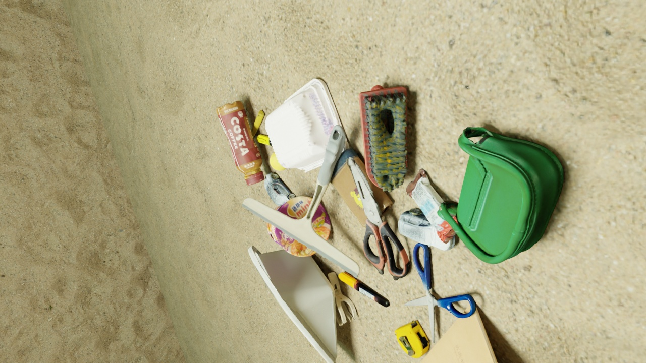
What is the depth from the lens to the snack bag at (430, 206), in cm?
61.6
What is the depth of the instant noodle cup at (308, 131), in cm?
80.7
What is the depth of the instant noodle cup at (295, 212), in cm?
89.7
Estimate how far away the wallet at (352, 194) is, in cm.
74.8
